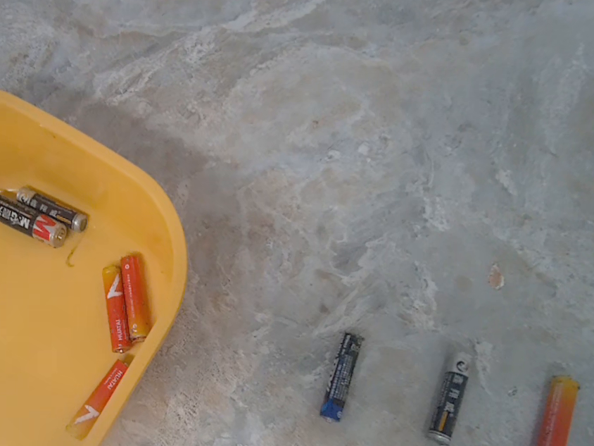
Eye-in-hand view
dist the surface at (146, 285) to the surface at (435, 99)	194 millimetres
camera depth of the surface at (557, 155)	315 millimetres
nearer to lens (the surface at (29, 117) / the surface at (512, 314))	The surface at (29, 117)
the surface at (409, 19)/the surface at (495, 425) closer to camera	The surface at (495, 425)
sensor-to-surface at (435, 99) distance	320 millimetres
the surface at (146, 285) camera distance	250 millimetres
